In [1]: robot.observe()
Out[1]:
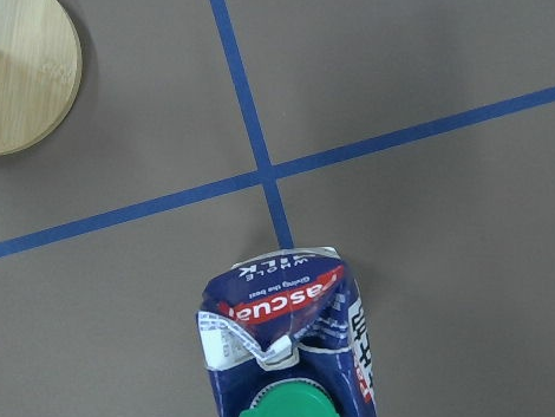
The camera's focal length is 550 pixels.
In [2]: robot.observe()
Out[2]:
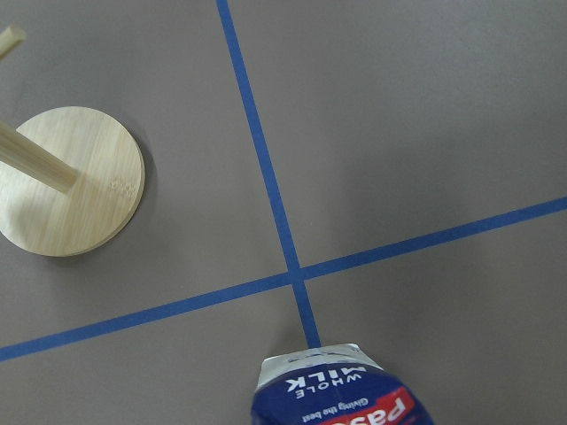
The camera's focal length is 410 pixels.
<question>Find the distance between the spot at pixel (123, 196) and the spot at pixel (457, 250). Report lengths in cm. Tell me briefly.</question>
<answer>Around 27 centimetres, point to point.</answer>
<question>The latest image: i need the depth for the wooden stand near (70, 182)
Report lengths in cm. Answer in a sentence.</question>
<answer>The camera is 33 centimetres from the wooden stand near (70, 182).</answer>
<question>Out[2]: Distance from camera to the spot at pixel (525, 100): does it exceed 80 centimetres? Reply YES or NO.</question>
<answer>NO</answer>
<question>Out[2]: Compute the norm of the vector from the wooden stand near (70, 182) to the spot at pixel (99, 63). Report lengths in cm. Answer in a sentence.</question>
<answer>I get 12 centimetres.</answer>
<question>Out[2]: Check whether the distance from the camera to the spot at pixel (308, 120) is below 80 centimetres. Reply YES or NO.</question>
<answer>YES</answer>
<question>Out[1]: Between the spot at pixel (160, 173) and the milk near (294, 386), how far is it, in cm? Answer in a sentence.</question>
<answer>I'd say 24 centimetres.</answer>
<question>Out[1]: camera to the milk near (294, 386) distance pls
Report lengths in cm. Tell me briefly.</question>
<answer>Somewhere near 19 centimetres.</answer>
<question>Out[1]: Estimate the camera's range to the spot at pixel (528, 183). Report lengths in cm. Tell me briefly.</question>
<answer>Close to 38 centimetres.</answer>
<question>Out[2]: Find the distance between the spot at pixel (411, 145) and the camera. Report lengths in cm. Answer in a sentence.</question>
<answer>That's 35 centimetres.</answer>
